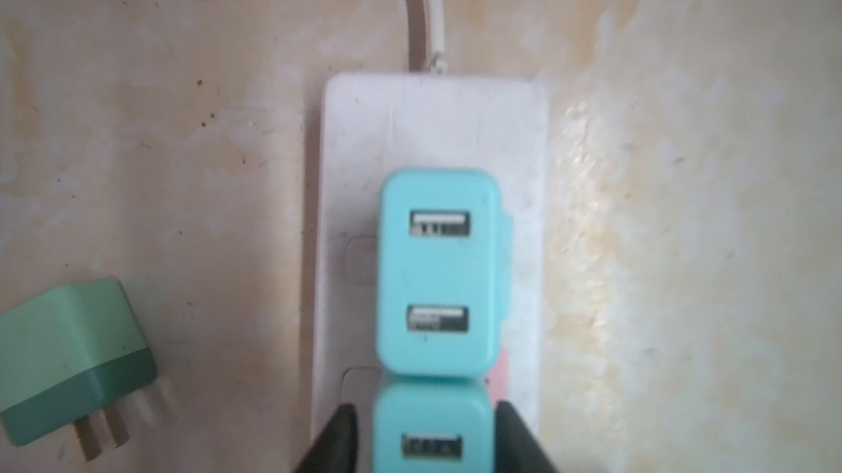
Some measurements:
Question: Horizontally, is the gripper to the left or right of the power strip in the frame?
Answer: left

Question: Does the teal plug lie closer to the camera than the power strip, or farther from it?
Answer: closer

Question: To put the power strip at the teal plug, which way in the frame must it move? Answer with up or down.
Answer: down

